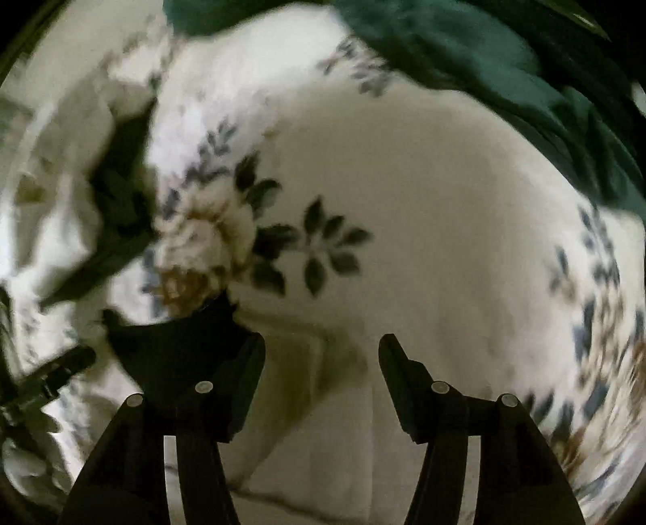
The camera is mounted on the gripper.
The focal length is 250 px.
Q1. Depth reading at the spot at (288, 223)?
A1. 0.171 m.

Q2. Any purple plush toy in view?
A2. No.

